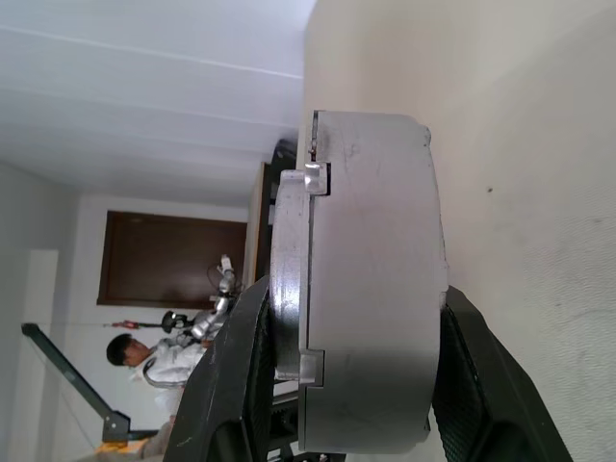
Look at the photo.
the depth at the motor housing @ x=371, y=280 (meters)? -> 0.071
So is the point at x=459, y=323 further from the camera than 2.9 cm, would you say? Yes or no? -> Yes.
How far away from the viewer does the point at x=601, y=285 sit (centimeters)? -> 14.6
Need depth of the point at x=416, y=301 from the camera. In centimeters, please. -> 7.1
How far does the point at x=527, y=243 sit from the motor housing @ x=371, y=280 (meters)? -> 0.146
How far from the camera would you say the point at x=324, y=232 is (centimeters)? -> 7.4
